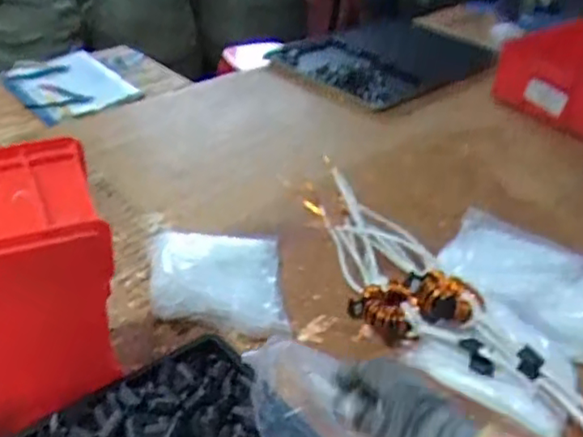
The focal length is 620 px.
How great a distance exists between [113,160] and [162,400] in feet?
2.164

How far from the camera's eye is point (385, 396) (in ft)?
1.725

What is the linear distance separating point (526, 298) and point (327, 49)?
99.7 centimetres

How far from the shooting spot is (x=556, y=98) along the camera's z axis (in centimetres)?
188.3

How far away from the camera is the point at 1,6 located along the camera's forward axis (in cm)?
205.5

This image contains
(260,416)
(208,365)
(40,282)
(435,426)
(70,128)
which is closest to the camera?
(435,426)

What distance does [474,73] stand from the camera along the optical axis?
2.507 meters

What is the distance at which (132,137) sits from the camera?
117.6 cm

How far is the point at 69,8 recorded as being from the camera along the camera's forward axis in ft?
6.775

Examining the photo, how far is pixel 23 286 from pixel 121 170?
65.1 cm

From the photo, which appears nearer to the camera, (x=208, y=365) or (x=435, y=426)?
(x=435, y=426)

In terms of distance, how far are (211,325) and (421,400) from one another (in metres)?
0.386

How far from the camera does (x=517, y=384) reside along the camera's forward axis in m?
0.775

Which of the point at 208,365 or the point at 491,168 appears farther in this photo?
the point at 491,168

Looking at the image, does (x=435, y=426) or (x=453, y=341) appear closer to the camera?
(x=435, y=426)

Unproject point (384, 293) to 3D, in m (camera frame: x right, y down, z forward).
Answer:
(0.134, 0.108, 0.895)

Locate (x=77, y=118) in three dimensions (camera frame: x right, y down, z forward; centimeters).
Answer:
(-43.8, -20.5, 126.9)

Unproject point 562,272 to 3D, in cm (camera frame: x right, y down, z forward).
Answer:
(42.3, 8.4, 96.8)

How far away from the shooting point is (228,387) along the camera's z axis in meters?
0.697

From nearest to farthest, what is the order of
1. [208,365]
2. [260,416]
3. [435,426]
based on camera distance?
1. [435,426]
2. [260,416]
3. [208,365]

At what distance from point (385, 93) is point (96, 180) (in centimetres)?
91.6

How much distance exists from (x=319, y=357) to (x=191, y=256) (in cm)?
28.1

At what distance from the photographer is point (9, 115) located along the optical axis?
1.313 metres
